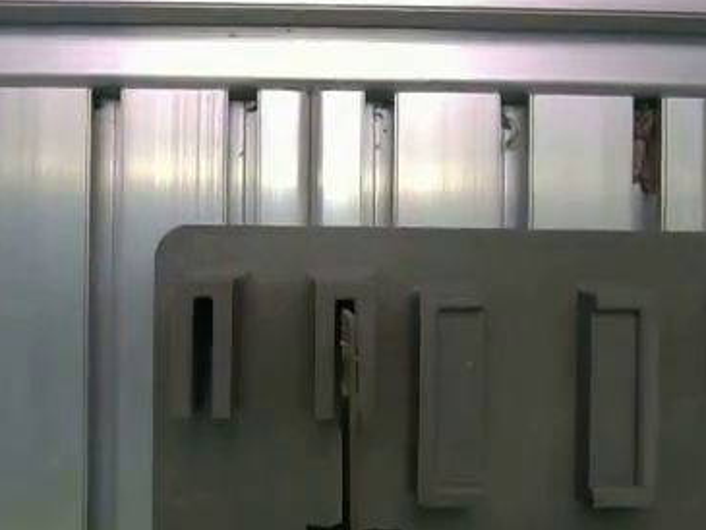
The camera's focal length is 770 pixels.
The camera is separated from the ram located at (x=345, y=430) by eight inches.
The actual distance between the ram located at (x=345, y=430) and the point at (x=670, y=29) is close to six inches.
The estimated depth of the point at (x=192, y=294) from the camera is eight inches.
